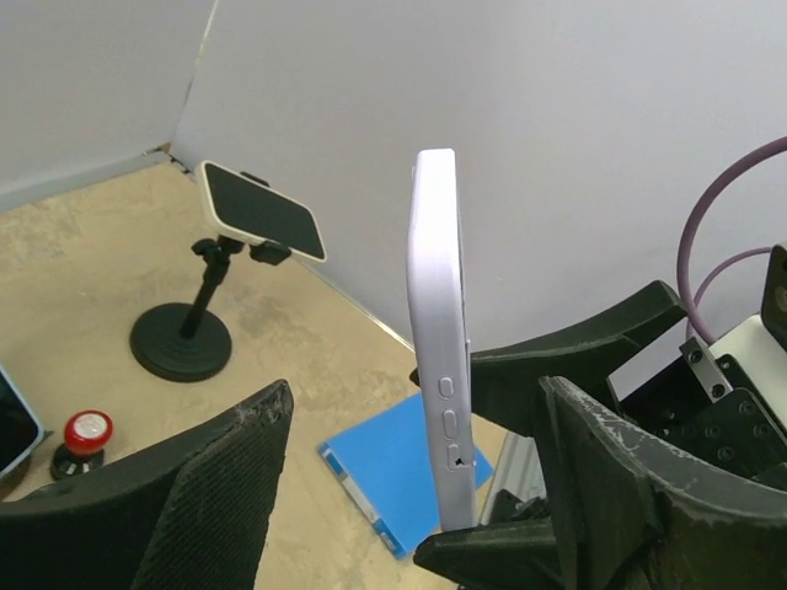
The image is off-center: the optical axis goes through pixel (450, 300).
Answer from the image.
What would the coordinates of the phone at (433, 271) be in the camera's reference frame (x right, y up, z backward), in millimetres?
Answer:
(-4, 6, -116)
Give me the position of the red knob, taking the gripper's closed fingertip point as the reference, in millimetres along the camera axes (x right, y up, z backward).
Answer:
(-300, -83, -296)
